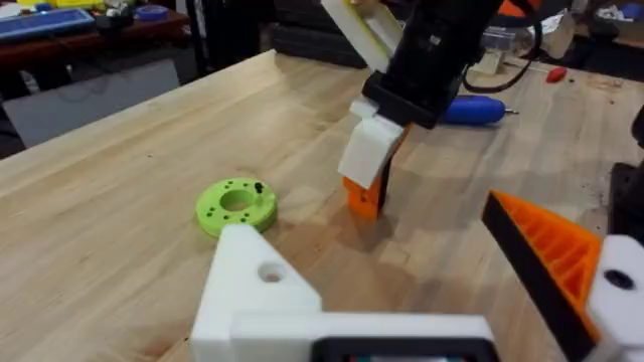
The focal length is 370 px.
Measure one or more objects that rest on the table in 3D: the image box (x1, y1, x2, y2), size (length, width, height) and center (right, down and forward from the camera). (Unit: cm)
green plastic ring: [196, 178, 277, 236], [8.5, 7.4, 2.3], [-9.6, 3.1, 41.6] cm

